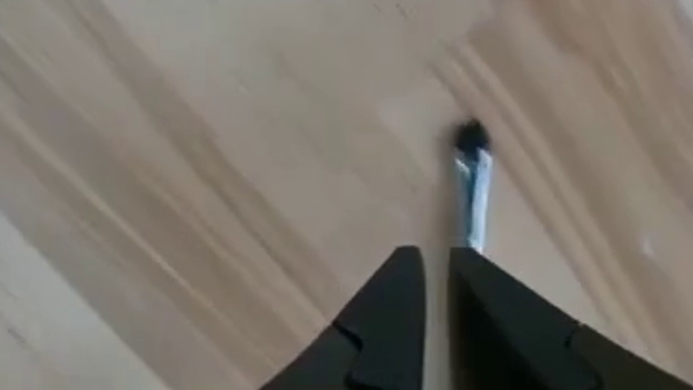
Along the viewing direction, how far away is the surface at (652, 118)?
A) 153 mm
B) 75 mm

A) 153 mm

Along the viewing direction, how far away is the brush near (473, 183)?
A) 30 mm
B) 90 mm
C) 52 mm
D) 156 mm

D) 156 mm

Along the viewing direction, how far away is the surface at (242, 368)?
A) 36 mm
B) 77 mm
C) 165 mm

C) 165 mm

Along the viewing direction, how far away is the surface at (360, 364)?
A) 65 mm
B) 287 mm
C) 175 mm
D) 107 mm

A) 65 mm

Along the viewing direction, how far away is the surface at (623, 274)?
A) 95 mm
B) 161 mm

B) 161 mm

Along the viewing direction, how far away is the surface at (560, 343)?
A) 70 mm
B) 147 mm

A) 70 mm

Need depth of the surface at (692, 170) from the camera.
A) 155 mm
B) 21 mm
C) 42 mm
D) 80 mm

A) 155 mm

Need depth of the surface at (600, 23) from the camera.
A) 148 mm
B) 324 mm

A) 148 mm

